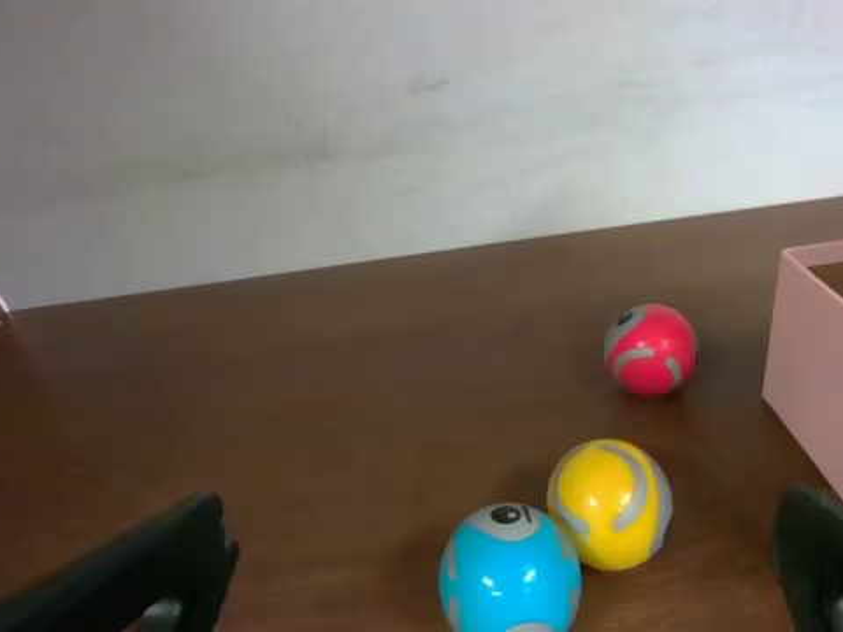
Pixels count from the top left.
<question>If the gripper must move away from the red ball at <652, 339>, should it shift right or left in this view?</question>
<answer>left</answer>
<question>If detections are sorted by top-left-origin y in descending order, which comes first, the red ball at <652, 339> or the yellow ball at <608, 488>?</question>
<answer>the yellow ball</answer>
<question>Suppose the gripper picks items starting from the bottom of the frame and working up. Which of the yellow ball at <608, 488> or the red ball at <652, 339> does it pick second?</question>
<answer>the red ball</answer>
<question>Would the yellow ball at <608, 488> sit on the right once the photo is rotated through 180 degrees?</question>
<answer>no</answer>
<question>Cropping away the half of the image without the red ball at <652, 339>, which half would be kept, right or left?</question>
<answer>right</answer>
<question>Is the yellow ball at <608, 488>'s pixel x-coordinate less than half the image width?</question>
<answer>no</answer>
